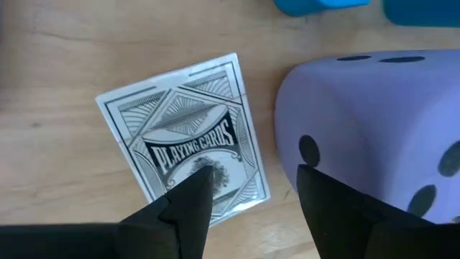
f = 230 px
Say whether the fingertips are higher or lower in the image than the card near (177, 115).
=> lower
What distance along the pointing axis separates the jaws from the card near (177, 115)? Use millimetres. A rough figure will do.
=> 12
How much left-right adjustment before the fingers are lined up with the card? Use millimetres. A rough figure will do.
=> left 36
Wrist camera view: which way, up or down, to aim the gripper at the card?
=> up
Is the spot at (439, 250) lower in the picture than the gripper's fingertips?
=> yes
